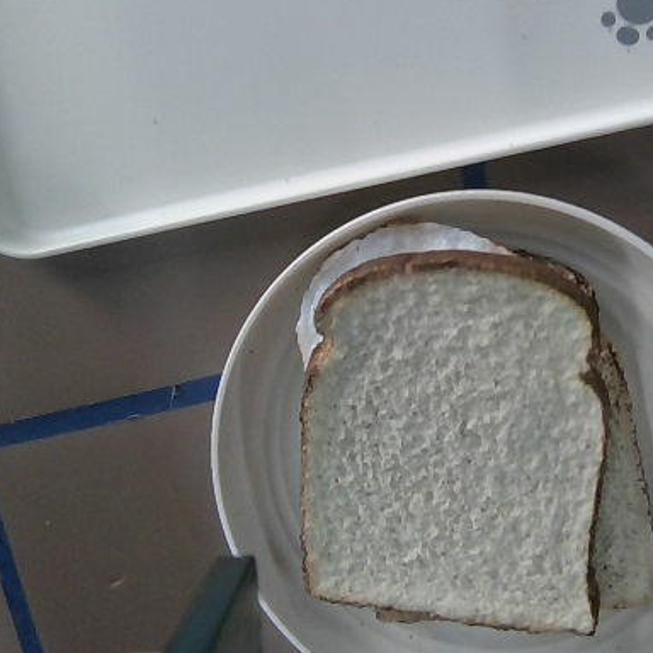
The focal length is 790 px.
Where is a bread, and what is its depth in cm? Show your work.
Position in the image: (454, 405)
Opposite edges: (303, 429), (604, 446)
Apparent span = sqrt((604 - 303)^2 + (446 - 429)^2) = 301 px
Actual span ≈ 10.1 cm
Distance = focal length * actual span / apparent span = 790 * 10.1 / 301 = 26.5 cm
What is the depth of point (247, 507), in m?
0.302
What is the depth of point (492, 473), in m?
0.267
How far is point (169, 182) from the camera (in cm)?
30.7
